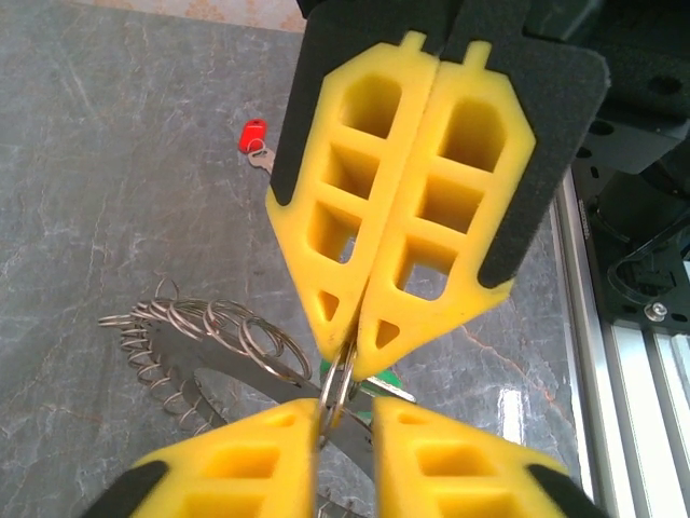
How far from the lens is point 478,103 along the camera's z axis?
72mm

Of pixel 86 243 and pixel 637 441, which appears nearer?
pixel 637 441

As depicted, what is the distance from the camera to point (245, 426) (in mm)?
76

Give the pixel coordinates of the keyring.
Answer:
(216, 360)

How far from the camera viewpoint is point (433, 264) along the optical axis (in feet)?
0.302

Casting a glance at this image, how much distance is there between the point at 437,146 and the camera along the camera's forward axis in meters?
0.075

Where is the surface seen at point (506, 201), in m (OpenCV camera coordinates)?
(0.029, -0.010, 0.073)

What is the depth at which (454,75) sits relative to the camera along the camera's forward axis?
0.236 feet

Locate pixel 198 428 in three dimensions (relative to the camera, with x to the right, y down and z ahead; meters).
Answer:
(-0.086, 0.103, 0.257)

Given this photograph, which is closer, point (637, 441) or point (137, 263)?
point (637, 441)

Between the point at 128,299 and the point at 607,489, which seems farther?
the point at 128,299

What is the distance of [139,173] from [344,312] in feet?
1.169

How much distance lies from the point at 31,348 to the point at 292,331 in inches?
6.89

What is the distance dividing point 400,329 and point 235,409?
21.2 centimetres

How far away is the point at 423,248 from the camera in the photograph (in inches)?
3.35

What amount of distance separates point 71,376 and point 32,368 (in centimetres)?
2.7

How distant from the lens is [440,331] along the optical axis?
0.269ft

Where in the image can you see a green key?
(397,380)

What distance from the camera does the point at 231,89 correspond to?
1.502ft
